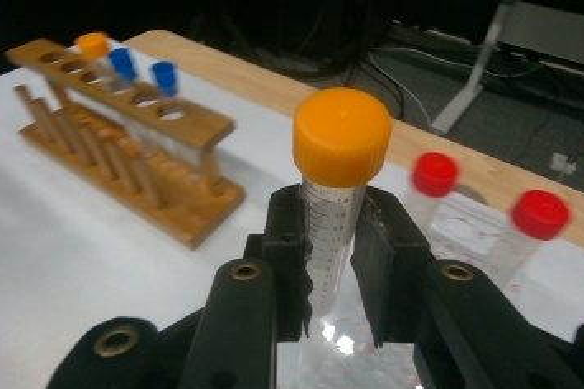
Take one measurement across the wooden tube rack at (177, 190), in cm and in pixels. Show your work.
True size ≈ 25.2 cm
Opposite edges: (9, 51), (239, 202)
Size in the image = √((239 − 9)² + (202 − 51)²) = 275 px
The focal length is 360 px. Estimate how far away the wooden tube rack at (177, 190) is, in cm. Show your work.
Depth = focal length × true size / size in the image = 360 × 25.2 / 275 = 33.0 cm
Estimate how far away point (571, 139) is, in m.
1.35
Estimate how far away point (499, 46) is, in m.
1.74
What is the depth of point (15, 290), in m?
0.26
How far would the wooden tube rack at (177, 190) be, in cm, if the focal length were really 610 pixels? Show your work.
Depth = focal length × true size / size in the image = 610 × 25.2 / 275 = 55.9 cm
